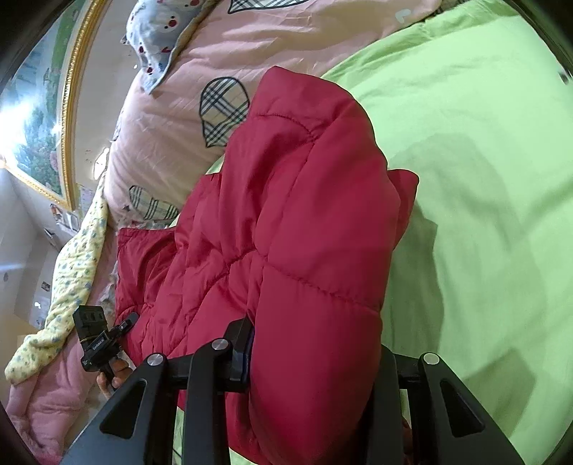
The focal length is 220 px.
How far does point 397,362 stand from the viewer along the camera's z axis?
0.239ft

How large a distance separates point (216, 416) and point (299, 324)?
0.133 feet

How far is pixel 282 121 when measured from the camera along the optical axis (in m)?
0.11

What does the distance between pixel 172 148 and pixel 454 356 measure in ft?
2.00

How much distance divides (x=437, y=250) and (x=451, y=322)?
55 millimetres

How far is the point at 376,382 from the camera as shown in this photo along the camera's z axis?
2.36 inches

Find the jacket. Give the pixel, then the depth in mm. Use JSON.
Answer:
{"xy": [308, 222], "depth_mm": 82}

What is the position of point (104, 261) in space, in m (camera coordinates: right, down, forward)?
(-0.715, 0.069, 0.623)

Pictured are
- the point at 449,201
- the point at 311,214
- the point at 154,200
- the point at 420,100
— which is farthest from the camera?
the point at 154,200

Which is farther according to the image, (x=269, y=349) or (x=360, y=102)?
(x=360, y=102)

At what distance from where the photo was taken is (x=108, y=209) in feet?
2.16

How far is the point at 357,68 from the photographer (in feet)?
0.87

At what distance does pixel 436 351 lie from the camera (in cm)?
11.0

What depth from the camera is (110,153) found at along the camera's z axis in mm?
485

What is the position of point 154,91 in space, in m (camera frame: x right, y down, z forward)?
(-0.294, -0.331, 0.322)

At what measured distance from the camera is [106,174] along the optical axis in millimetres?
579

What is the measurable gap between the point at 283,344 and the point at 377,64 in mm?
394

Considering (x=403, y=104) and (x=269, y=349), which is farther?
(x=403, y=104)
